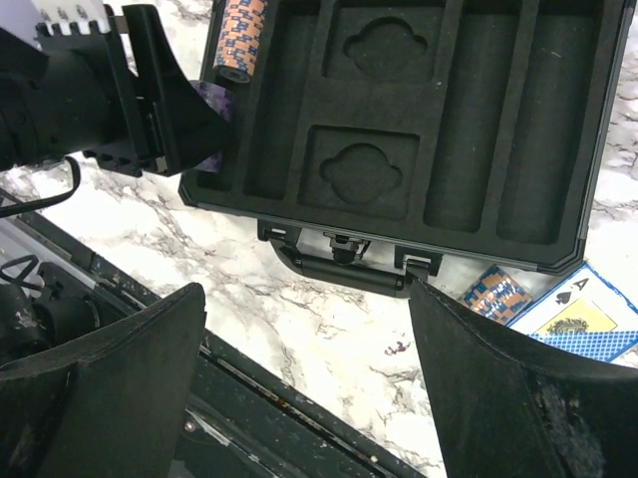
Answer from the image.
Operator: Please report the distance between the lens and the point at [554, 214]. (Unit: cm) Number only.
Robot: 27.6
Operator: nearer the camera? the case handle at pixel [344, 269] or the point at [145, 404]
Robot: point at [145, 404]
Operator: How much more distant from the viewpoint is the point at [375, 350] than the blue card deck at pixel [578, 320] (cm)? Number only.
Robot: 7.3
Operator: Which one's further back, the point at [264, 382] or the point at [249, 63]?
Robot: point at [264, 382]
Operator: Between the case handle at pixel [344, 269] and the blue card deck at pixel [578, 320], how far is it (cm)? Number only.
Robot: 18.7
